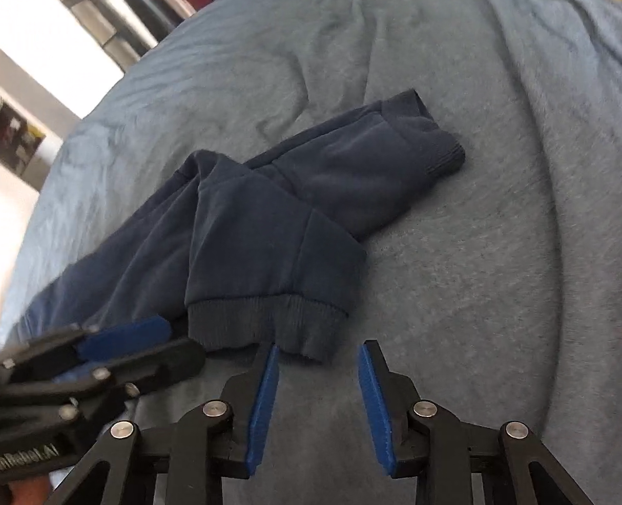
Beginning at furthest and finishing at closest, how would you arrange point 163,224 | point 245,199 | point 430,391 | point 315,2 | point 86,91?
point 86,91 → point 315,2 → point 163,224 → point 245,199 → point 430,391

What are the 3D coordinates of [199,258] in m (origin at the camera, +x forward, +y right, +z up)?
(0.181, -0.067, -0.003)

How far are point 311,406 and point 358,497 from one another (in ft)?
0.175

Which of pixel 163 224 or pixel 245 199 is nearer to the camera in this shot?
pixel 245 199

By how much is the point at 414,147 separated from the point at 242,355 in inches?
6.27

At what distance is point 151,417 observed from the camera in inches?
7.39

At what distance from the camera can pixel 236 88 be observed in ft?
1.195

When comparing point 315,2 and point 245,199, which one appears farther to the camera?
point 315,2

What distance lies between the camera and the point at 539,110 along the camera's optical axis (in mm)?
145

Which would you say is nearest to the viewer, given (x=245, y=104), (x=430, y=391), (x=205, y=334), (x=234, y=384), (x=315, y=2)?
(x=234, y=384)

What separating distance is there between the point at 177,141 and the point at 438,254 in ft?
1.166

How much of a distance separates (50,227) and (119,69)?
4.221 ft

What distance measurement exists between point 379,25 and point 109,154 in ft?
1.773

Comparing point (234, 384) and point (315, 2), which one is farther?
point (315, 2)

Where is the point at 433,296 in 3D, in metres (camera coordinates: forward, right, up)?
(0.143, 0.059, -0.021)

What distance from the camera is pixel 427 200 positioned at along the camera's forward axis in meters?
0.167

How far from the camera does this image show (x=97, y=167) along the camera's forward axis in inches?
21.01

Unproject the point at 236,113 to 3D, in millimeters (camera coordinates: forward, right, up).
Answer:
(330, -85, 160)

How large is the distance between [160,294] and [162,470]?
0.504 ft

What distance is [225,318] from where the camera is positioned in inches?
6.46

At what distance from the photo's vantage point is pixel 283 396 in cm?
15.6

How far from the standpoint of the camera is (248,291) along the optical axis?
0.166 m

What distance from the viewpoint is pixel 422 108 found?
0.197 metres
